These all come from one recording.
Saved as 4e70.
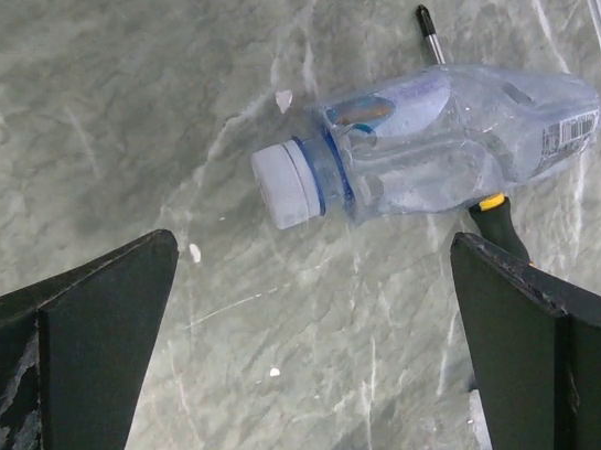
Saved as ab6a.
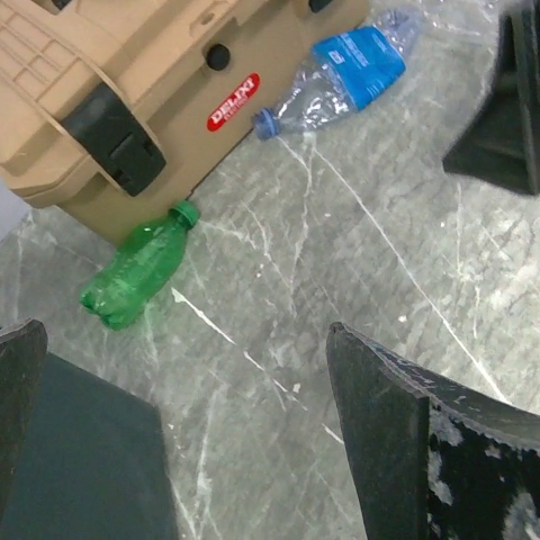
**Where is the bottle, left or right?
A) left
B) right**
A

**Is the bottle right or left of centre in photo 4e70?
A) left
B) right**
B

